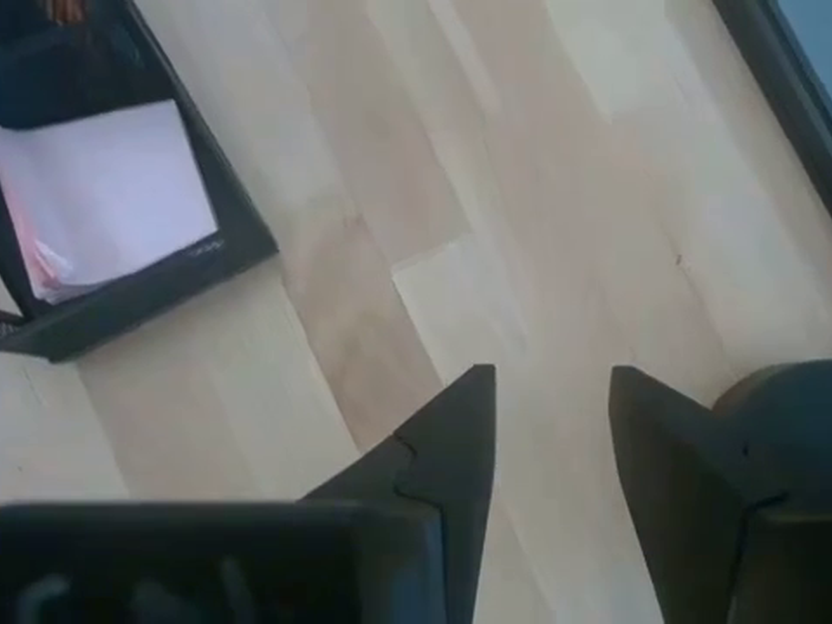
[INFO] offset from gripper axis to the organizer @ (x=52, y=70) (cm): left 19.2; up 6.6
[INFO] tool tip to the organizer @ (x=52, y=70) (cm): 25.2
